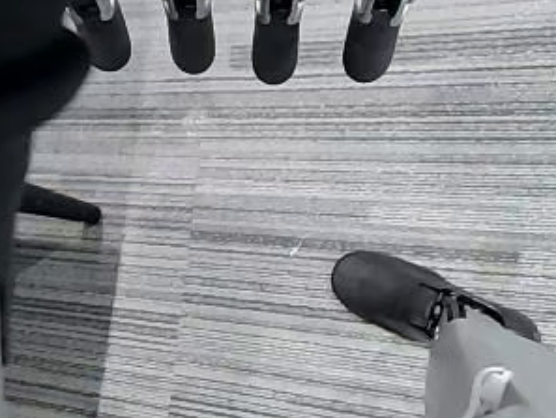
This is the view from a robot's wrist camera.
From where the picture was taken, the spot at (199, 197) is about 0.624m away.
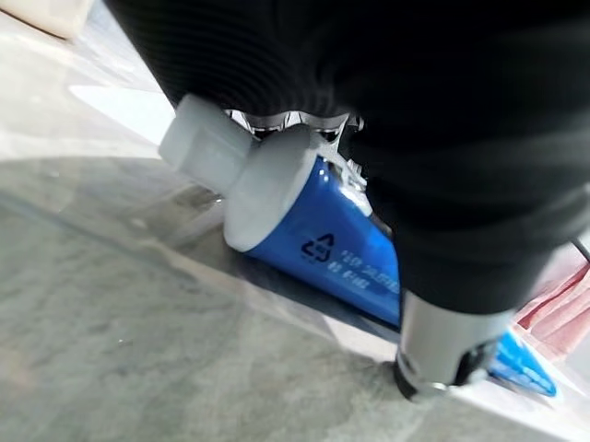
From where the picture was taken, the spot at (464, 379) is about 0.098m away.
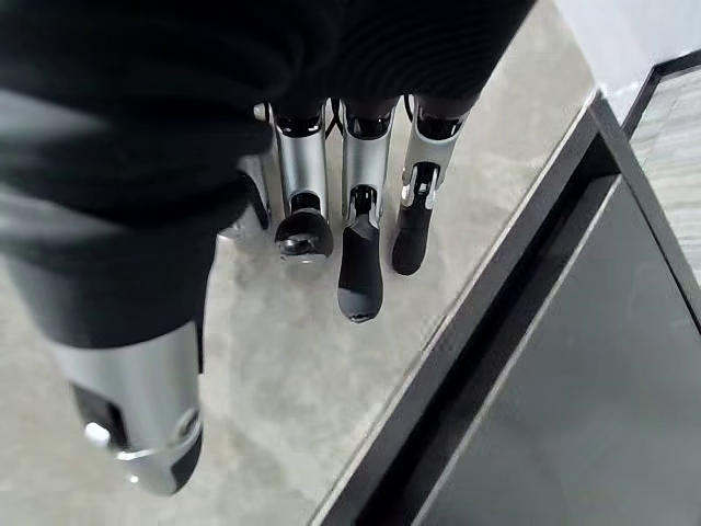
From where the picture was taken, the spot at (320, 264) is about 0.138m away.
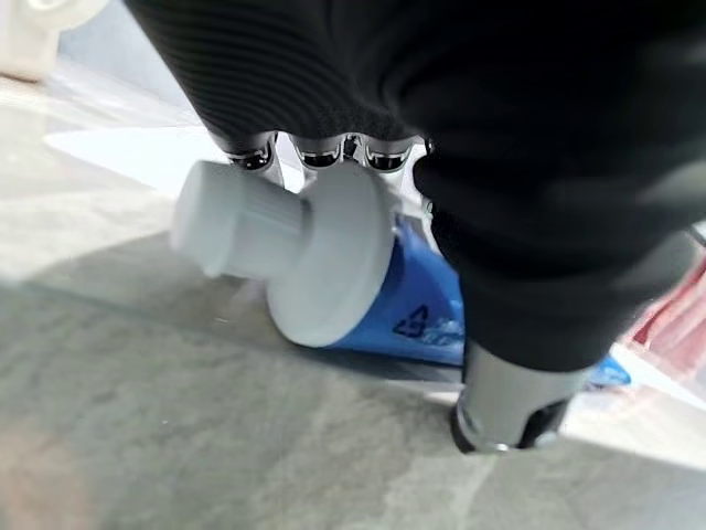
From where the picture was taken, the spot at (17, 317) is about 0.078m away.
